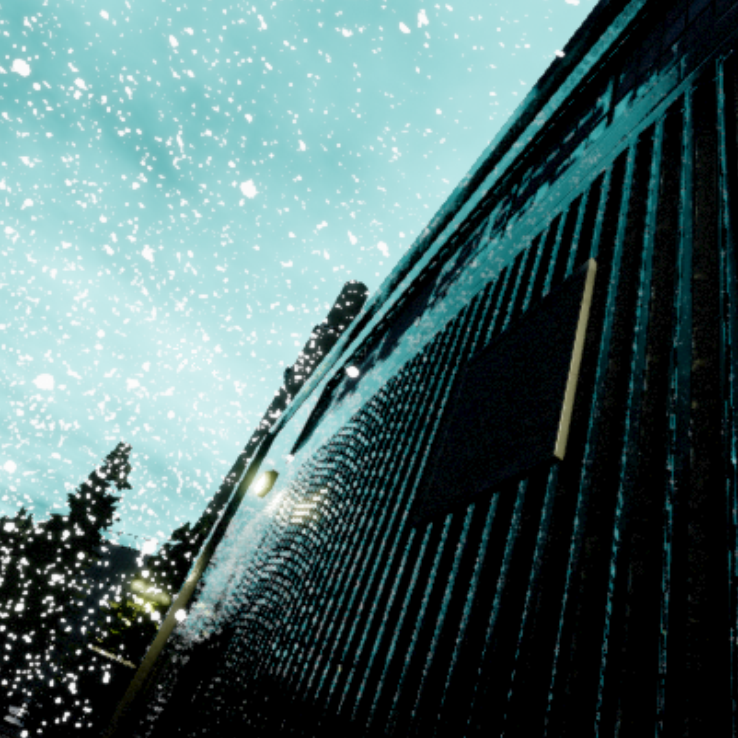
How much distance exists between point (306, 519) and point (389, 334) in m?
2.95

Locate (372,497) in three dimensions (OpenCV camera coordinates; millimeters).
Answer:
(30, 782, 3586)

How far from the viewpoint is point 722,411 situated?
1358 millimetres

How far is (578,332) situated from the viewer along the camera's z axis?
7.19 ft

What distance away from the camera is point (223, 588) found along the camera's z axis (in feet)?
23.9

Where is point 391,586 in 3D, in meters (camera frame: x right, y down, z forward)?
(0.10, 0.96, 2.60)

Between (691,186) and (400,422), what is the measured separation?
2.34 metres

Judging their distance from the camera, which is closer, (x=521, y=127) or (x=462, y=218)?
(x=521, y=127)

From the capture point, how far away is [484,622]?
179cm

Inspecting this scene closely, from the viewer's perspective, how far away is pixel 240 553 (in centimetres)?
765

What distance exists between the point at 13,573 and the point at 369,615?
5074 centimetres

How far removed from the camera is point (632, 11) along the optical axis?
4233 mm

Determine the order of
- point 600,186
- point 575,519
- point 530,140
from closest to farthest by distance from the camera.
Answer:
1. point 575,519
2. point 600,186
3. point 530,140

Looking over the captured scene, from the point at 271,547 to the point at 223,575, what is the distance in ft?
8.39

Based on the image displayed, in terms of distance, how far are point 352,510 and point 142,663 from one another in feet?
25.5

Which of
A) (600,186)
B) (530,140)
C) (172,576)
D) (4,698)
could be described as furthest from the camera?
(172,576)

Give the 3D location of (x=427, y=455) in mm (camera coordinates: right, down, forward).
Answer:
(315, 454, 3084)

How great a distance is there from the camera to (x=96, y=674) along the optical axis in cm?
3473

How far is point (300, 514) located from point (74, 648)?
43783mm

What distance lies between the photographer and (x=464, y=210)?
20.3 feet

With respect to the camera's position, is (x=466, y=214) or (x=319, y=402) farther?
(x=319, y=402)

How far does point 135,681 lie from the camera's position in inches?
374

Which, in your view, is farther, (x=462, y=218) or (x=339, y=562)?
(x=462, y=218)
